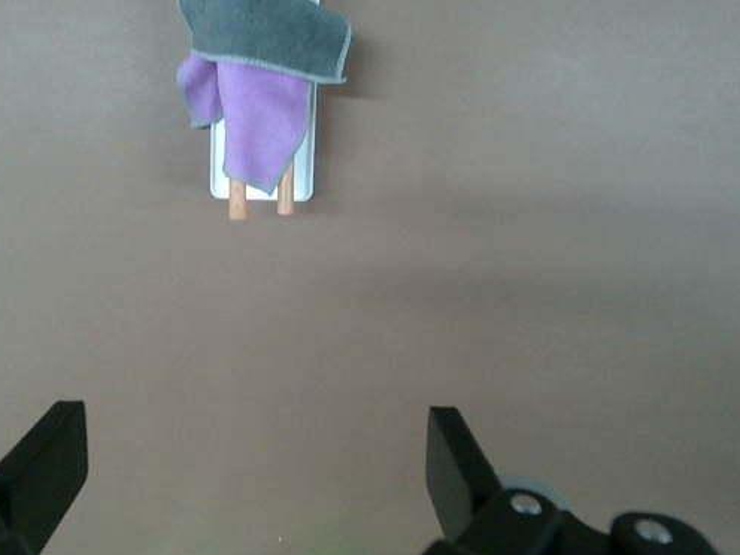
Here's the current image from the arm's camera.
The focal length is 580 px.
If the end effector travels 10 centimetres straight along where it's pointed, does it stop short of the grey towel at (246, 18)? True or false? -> true
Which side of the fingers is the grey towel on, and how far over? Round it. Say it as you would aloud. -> left by three centimetres
